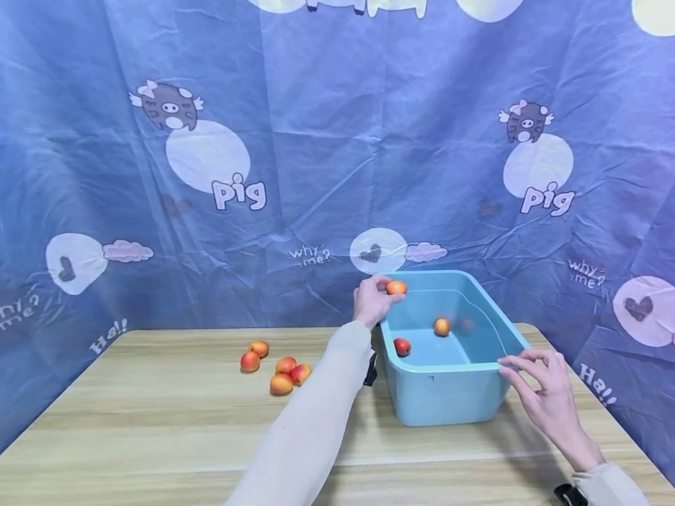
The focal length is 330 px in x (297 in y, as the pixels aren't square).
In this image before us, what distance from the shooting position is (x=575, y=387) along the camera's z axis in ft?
2.010

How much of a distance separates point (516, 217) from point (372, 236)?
0.313 m

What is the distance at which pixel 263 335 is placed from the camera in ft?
2.546

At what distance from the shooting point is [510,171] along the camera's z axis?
2.045ft

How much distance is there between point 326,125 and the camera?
0.584m

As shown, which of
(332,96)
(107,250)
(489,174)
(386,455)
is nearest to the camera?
(386,455)

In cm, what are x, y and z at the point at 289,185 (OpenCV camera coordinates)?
(-8.9, -14.0, 63.7)

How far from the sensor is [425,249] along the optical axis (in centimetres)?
71.6

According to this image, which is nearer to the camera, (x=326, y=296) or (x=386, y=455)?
(x=386, y=455)

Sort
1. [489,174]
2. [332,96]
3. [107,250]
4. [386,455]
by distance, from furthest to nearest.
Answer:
[107,250] → [489,174] → [332,96] → [386,455]

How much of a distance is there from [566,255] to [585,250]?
0.042 meters

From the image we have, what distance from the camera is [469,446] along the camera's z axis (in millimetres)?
519

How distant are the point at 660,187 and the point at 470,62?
39.3cm

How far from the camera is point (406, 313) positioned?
761 mm

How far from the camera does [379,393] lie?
2.079 feet

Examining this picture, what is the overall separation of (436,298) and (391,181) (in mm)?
309

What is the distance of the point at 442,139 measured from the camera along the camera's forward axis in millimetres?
597

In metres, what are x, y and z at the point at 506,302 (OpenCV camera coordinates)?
(0.419, 0.138, 0.793)

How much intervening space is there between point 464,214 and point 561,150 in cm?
21.9

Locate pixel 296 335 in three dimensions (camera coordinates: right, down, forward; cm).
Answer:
(-9.4, 21.6, 79.6)

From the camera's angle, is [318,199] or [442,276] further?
[442,276]

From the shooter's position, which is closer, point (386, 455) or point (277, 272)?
point (386, 455)

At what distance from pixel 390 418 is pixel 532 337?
0.433 m
